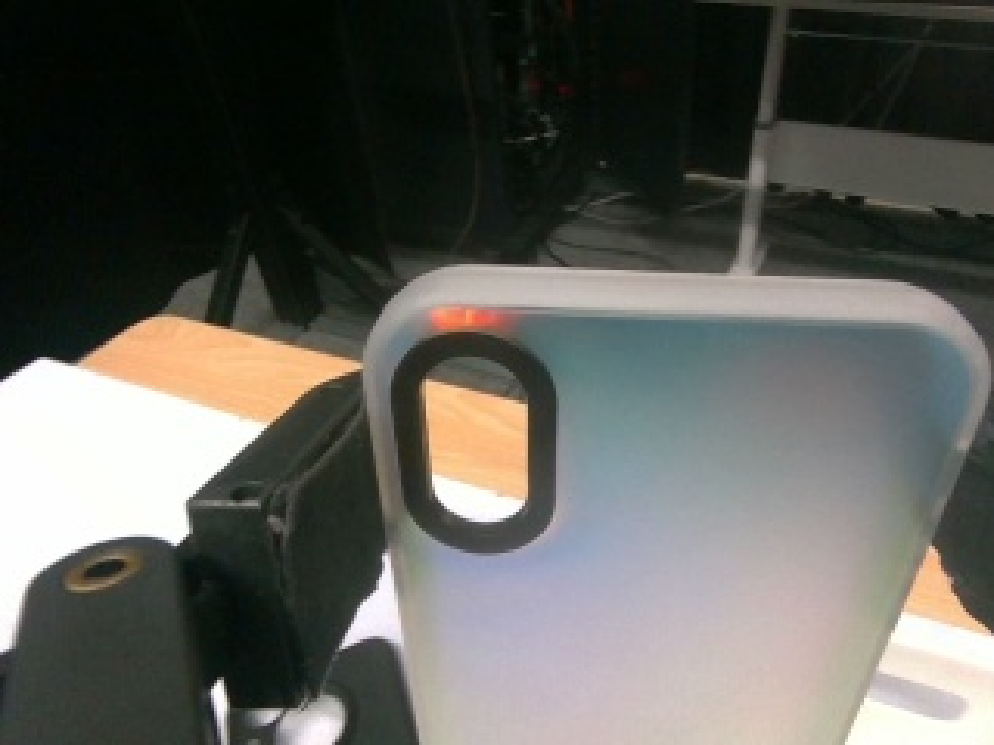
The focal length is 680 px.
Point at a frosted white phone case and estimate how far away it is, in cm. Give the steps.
Location: (666, 613)
Endpoints: (383, 505), (942, 505)
Span in pixels = 942 - 383 = 559 px
Real span: about 6.7 cm
Depth = focal length * real span / span in pixels = 680 * 6.7 / 559 = 8.2 cm
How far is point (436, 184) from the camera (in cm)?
154.9
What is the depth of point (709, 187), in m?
2.09
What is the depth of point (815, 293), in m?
0.07
